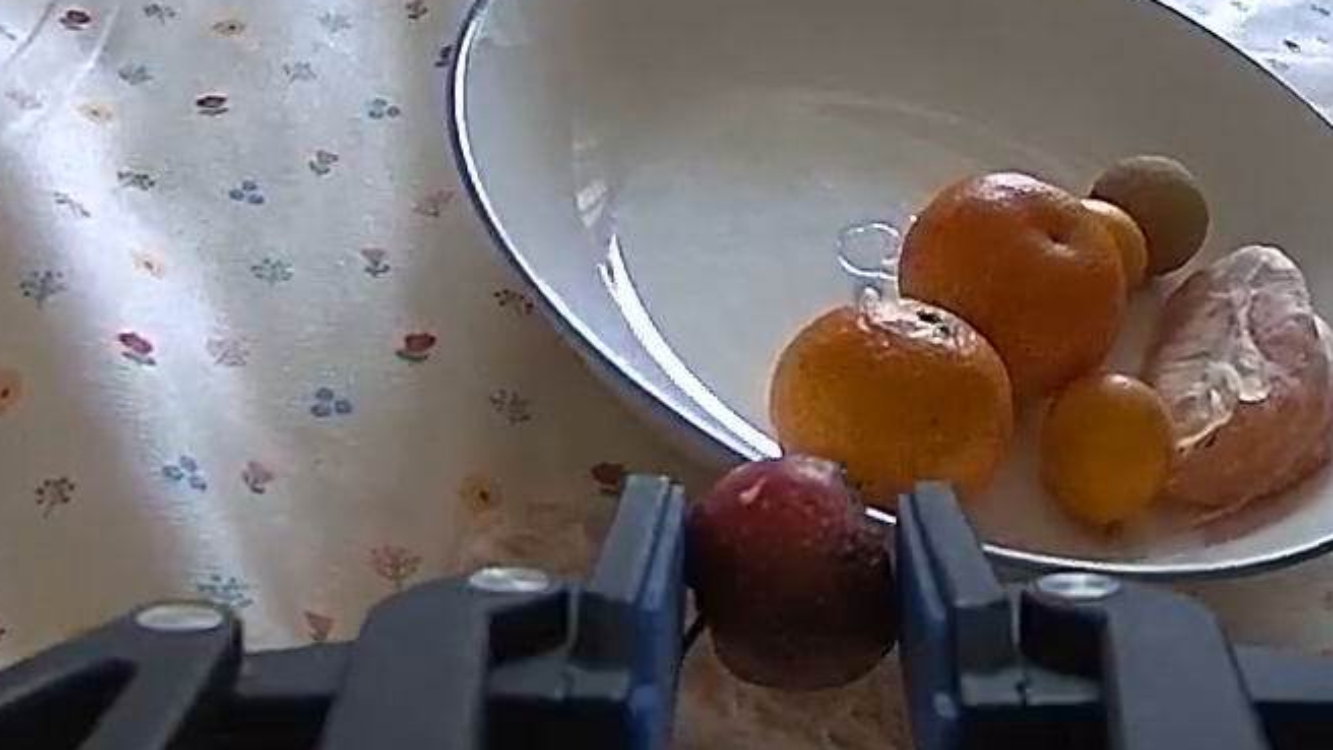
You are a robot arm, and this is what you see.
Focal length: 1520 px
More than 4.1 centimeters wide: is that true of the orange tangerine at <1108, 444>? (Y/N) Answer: N.
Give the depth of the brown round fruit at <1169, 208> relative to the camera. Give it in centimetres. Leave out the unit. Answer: 31.9
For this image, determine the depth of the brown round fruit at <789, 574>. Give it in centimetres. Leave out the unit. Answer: 13.5
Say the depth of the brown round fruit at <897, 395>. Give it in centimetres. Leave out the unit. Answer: 23.3
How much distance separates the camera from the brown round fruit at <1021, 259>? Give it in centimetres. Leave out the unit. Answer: 26.7
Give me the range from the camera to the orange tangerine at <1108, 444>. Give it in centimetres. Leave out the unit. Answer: 25.7
